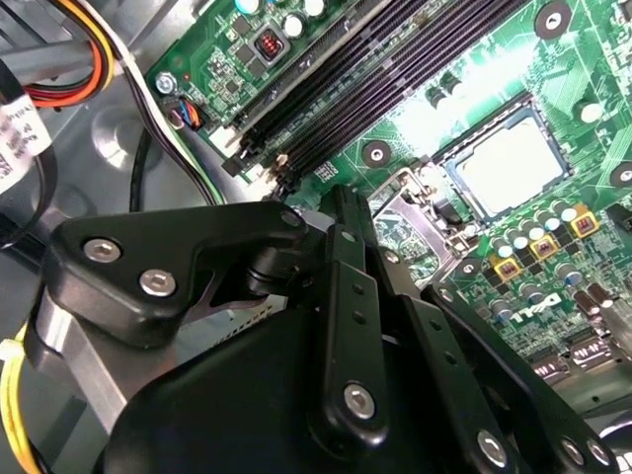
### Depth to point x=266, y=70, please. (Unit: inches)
5.6 in

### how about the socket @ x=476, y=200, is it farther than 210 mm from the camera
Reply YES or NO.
NO

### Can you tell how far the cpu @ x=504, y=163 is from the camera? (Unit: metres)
0.155 m

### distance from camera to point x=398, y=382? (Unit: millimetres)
81 mm

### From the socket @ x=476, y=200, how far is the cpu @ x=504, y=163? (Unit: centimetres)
1.9 cm

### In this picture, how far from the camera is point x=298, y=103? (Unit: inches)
5.7 in

